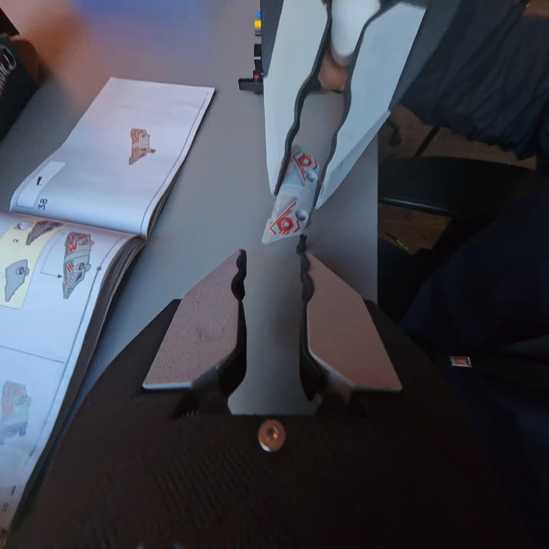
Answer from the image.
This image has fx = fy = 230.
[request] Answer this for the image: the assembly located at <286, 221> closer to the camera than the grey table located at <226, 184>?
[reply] Yep
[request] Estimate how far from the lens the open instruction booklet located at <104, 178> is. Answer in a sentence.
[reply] I'd estimate 21.0 centimeters.
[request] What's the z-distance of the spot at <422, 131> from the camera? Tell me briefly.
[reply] Approximately 123.1 centimeters.
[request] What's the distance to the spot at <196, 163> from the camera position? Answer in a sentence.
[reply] It's roughly 22.3 centimeters from the lens.
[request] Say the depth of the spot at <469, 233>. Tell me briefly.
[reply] Roughly 33.4 centimeters.
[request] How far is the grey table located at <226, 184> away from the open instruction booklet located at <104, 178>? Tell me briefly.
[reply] Somewhere around 11.0 centimeters.
